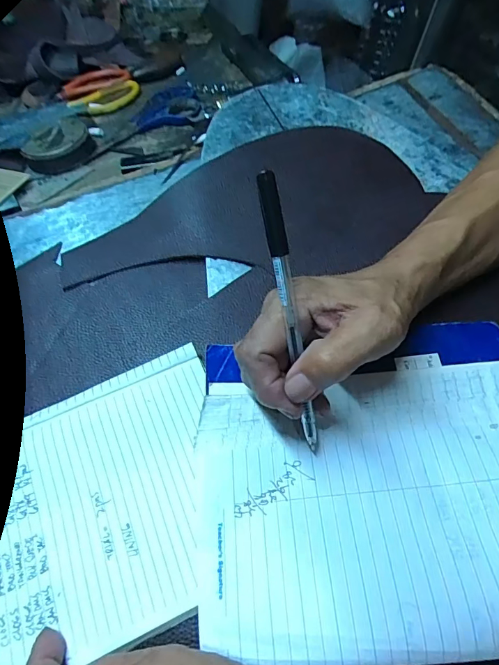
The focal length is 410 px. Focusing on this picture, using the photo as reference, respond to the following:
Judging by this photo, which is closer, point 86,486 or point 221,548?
point 221,548

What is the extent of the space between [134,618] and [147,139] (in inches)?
18.67

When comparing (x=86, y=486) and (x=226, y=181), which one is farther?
(x=226, y=181)

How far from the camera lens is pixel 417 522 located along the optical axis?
222 mm

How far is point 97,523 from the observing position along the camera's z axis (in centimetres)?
24.5

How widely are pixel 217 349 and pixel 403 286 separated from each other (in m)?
0.133

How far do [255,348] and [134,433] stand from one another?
10.8cm

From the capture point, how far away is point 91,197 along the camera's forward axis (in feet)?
1.339

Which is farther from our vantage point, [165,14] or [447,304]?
[165,14]

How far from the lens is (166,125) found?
50.0 cm

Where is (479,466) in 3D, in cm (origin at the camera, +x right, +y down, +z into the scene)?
(13.0, 7.6, 23.4)

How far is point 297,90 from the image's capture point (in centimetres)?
42.6

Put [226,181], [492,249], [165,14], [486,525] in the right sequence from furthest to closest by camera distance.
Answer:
[165,14] > [226,181] > [492,249] > [486,525]

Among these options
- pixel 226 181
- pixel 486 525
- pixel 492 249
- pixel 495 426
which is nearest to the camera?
pixel 486 525

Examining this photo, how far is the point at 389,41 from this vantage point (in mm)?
1469

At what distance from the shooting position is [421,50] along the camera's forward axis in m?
1.473

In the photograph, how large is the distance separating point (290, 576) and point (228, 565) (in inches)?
1.29

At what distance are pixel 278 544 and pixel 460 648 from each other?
0.095m

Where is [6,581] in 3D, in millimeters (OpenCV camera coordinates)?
(-135, 138, 230)

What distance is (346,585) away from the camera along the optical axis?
0.685 feet

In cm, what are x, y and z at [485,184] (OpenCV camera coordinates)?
(16.6, -10.4, 29.2)

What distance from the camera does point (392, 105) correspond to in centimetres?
43.6

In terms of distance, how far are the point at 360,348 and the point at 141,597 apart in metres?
0.176
